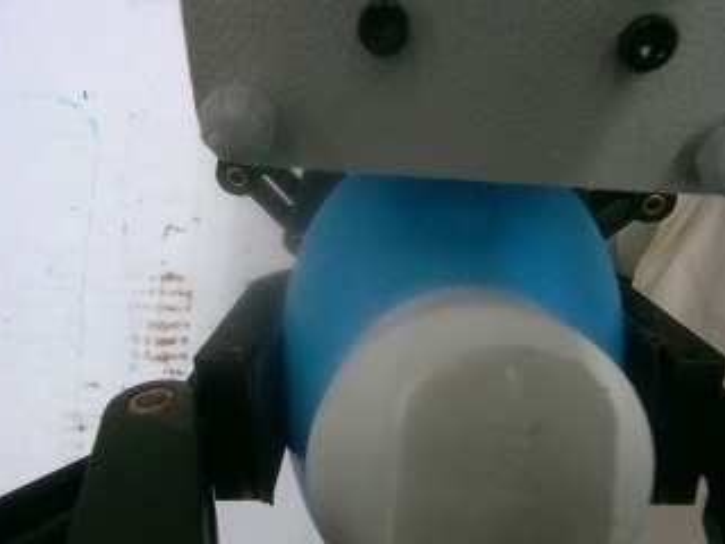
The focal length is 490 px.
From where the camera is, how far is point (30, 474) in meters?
0.358

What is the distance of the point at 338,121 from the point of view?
6.1 cm

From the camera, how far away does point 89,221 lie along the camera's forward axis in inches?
13.84

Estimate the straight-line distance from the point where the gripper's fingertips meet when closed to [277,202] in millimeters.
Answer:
46

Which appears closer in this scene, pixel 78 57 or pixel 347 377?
pixel 347 377

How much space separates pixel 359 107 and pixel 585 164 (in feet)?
0.096

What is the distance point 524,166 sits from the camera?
6.2cm

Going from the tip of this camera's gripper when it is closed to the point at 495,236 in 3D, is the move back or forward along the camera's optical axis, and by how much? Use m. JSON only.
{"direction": "back", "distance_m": 0.041}

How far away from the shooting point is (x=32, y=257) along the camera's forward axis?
1.166ft

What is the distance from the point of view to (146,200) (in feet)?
1.142

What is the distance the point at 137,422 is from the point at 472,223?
0.055 meters

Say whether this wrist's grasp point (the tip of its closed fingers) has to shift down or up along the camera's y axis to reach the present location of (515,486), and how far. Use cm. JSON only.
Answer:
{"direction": "down", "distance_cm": 1.8}

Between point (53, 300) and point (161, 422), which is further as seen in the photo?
point (53, 300)

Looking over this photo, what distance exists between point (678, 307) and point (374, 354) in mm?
417

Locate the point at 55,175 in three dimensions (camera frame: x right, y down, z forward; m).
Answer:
(-0.214, -0.067, 0.353)

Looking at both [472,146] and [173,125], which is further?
[173,125]

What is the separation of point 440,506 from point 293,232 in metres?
0.077

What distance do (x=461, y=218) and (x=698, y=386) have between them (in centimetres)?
4.4

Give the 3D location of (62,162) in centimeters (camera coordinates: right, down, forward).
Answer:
(-20.9, -7.7, 35.3)

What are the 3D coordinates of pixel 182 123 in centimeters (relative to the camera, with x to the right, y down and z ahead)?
(-12.4, -10.2, 34.5)

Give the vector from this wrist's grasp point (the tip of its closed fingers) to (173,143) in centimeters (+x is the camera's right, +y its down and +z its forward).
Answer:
(-14.6, -9.6, 23.3)

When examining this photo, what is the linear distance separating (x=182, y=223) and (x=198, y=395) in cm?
29.2

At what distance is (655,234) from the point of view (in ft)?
1.403

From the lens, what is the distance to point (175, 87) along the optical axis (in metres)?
0.346

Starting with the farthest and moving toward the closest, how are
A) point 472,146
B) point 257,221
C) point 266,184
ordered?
point 257,221 → point 266,184 → point 472,146

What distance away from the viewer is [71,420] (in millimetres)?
355

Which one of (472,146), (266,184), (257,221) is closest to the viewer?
(472,146)
